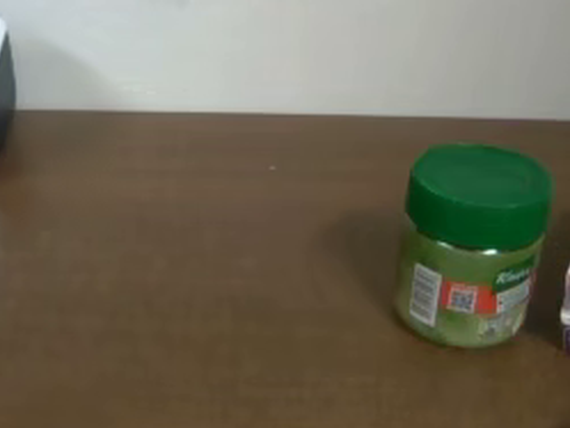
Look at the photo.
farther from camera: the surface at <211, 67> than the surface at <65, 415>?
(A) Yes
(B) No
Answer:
(A) Yes
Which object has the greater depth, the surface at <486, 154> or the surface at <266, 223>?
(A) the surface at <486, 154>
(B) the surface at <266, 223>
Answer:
(B) the surface at <266, 223>
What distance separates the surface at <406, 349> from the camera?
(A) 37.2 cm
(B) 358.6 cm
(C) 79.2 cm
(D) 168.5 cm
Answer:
(A) 37.2 cm
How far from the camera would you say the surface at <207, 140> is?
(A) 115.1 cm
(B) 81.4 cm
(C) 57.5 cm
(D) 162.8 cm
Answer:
(C) 57.5 cm
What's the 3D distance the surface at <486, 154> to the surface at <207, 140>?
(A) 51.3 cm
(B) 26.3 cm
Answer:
(B) 26.3 cm
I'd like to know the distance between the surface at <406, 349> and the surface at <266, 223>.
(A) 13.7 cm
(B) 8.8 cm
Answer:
(A) 13.7 cm
